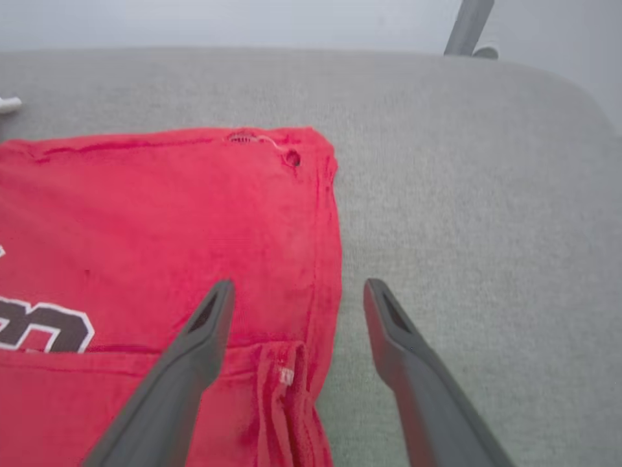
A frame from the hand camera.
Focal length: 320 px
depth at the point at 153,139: 0.236 meters
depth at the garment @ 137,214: 0.211 meters
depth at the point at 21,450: 0.134 meters
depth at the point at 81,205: 0.209 meters
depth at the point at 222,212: 0.214 meters
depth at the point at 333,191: 0.232 meters
